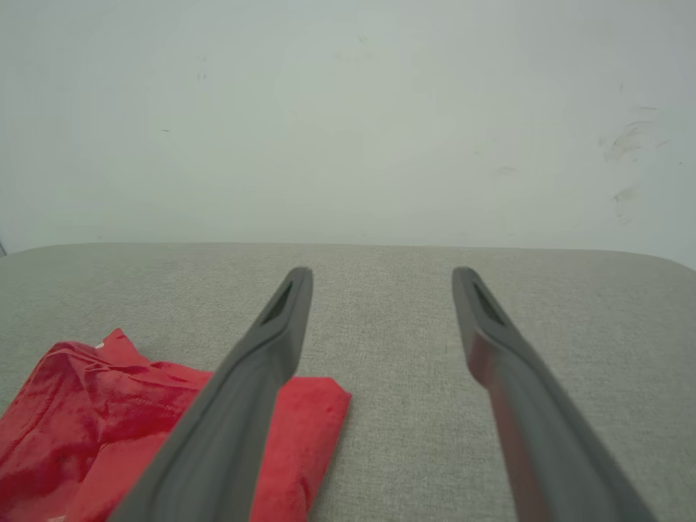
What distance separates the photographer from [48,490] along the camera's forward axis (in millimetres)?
207

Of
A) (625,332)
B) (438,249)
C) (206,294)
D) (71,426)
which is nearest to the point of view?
(71,426)

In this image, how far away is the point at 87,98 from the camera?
74.0 centimetres

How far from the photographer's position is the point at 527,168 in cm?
60.2

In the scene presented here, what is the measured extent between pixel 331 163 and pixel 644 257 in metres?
0.527

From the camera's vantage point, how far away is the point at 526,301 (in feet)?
1.143

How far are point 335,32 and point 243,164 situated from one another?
0.978ft

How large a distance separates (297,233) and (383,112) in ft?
0.978

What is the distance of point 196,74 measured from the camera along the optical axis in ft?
2.188

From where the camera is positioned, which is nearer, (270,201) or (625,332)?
(625,332)

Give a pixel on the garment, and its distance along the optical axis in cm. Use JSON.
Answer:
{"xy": [83, 428], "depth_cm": 23.1}

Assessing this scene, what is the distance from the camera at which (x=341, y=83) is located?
24.23 inches

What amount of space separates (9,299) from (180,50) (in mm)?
490

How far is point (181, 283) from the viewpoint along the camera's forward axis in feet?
1.478

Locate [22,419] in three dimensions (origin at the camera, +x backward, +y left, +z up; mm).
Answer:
(-229, 204, -99)

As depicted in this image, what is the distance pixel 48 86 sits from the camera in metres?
0.748

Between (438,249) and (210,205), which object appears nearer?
(438,249)

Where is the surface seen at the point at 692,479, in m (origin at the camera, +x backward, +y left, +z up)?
(-0.183, -0.203, -0.130)
